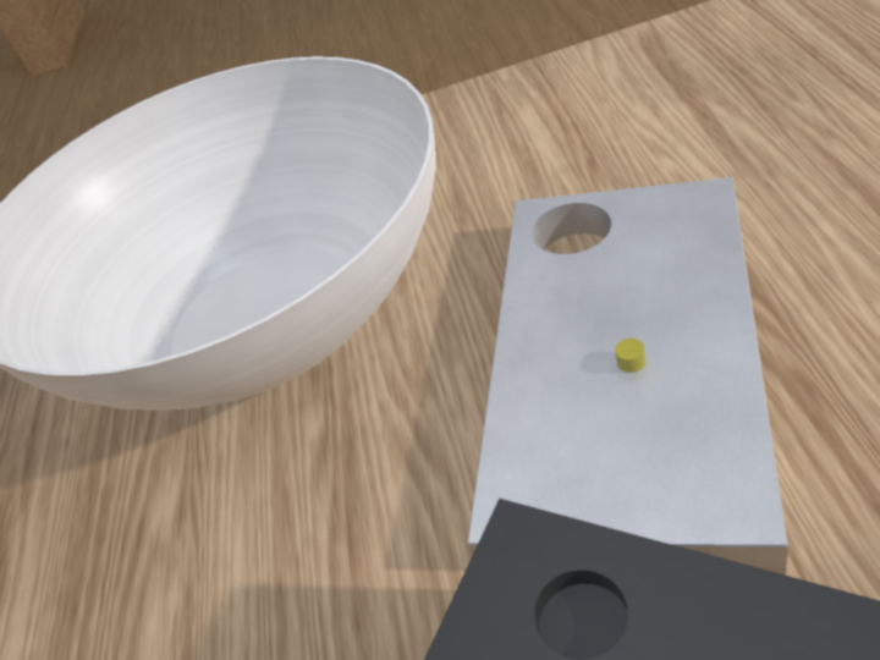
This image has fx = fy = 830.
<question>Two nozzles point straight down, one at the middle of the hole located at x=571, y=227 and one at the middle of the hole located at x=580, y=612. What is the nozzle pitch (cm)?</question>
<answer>19.5 cm</answer>
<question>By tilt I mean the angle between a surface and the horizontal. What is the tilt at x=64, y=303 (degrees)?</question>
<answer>53°</answer>
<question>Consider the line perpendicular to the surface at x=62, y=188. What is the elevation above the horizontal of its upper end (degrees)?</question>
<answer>19°</answer>
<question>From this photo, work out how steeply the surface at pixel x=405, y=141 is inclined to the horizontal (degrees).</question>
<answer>61°</answer>
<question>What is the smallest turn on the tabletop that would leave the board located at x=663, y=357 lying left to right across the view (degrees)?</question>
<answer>81°</answer>
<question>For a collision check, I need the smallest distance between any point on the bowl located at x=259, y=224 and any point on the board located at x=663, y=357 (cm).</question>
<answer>4.1 cm</answer>
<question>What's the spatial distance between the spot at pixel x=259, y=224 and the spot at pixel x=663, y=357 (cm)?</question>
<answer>22.6 cm</answer>
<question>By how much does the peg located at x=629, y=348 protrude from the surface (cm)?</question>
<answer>0.7 cm</answer>
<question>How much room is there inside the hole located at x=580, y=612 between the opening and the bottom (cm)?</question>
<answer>0.7 cm</answer>
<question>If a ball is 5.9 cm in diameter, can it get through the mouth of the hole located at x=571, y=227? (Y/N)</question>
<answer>N</answer>
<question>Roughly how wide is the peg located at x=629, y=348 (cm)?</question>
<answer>1.0 cm</answer>
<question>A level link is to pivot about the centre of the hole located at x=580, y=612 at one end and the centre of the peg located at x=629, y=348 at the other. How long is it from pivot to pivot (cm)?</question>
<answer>11.5 cm</answer>
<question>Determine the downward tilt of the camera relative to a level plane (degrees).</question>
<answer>43°</answer>
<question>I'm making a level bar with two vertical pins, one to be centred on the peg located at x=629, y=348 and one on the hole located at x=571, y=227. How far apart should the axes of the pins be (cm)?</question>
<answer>8.4 cm</answer>
